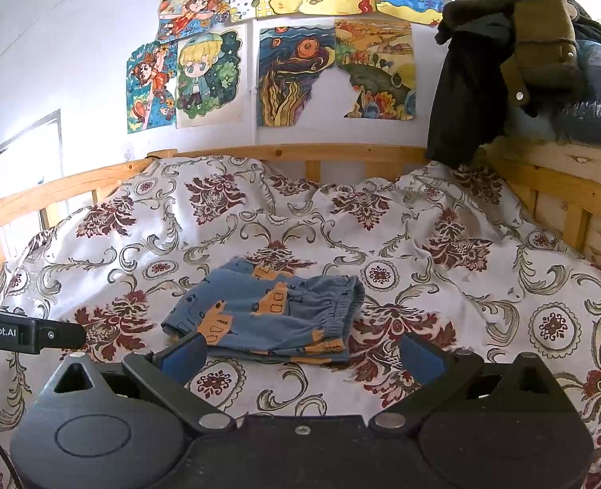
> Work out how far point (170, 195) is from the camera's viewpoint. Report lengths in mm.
680 mm.
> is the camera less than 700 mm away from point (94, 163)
No.
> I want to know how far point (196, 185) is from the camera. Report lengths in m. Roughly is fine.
0.73 m.
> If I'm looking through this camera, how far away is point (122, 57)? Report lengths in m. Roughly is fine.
0.91 m.
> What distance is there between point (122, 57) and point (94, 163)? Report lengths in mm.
488 mm.
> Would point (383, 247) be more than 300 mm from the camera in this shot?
Yes.
